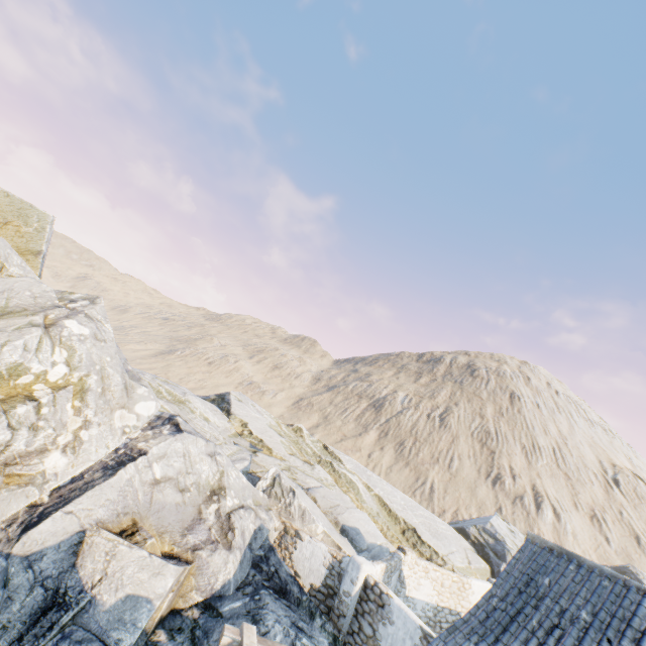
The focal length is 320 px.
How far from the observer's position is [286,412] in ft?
227

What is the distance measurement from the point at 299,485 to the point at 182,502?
916 centimetres

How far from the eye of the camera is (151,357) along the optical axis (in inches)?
3108

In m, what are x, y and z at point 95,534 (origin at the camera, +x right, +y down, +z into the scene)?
(-5.59, 5.20, 7.94)

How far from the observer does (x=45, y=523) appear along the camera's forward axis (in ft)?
24.1

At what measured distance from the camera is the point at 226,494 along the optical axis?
1109cm

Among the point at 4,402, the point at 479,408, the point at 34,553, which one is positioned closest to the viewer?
the point at 34,553

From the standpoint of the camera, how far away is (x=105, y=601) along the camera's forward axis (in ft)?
23.6

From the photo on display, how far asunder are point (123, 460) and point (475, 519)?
30.4m

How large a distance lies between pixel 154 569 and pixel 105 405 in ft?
15.2

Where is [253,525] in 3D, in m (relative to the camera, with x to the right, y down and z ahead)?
(-2.40, 7.02, 11.20)

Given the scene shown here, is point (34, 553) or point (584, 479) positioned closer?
point (34, 553)

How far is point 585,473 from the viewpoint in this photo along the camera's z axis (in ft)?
191

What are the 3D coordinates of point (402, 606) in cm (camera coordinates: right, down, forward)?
(236, 844, 963)

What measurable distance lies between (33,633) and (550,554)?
10686mm

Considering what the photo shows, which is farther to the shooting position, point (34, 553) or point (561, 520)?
point (561, 520)

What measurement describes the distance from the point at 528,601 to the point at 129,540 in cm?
914

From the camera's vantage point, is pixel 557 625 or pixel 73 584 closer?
pixel 557 625

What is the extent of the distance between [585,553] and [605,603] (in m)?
53.9

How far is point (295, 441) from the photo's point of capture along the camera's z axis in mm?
23047

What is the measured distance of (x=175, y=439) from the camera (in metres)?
10.9

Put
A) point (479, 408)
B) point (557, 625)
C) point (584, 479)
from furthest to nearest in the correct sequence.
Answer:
point (479, 408), point (584, 479), point (557, 625)

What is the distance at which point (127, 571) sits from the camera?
25.1 feet
